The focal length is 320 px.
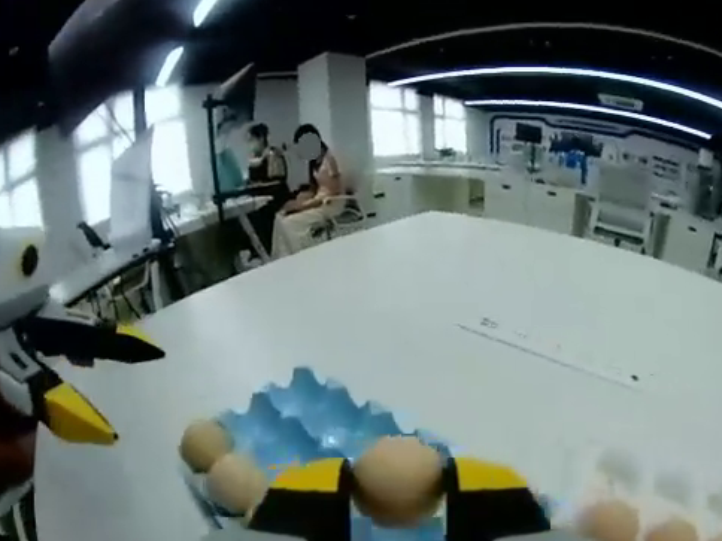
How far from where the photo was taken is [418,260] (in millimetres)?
606

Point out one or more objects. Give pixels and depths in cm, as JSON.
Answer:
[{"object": "white tray", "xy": [619, 474], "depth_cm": 12.7}, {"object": "egg tray", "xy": [291, 415], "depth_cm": 21.5}]

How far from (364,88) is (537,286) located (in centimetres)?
447.8

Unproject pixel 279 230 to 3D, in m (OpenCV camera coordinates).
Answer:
(-0.578, -0.294, 2.167)

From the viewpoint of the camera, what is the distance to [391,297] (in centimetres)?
46.5

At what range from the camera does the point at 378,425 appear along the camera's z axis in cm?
20.6

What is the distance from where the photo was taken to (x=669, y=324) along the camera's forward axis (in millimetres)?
299

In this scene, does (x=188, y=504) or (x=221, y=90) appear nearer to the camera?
(x=188, y=504)

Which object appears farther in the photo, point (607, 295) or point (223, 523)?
point (607, 295)

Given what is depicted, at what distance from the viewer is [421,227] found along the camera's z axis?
857 millimetres

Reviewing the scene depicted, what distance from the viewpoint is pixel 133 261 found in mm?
500

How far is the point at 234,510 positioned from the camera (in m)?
0.135

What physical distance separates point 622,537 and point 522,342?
0.867 ft

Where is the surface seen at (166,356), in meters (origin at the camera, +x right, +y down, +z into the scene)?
(-0.277, 0.108, 0.366)

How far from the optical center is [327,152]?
220.0 cm

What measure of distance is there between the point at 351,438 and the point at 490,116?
8.137 metres

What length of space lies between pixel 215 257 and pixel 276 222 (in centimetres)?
50.1

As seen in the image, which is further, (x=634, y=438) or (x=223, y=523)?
(x=634, y=438)
